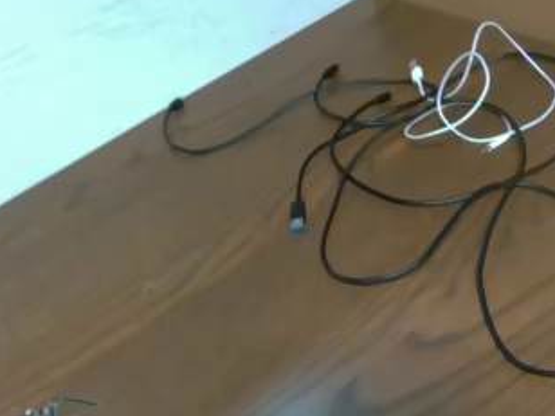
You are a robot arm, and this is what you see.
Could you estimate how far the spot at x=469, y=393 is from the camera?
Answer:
Looks like 40 centimetres.
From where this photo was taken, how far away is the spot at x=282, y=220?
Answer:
It's about 59 centimetres away.
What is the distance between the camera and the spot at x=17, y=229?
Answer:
Looks like 72 centimetres.
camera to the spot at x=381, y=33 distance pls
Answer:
It's about 82 centimetres away.
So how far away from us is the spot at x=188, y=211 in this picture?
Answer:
Around 65 centimetres.
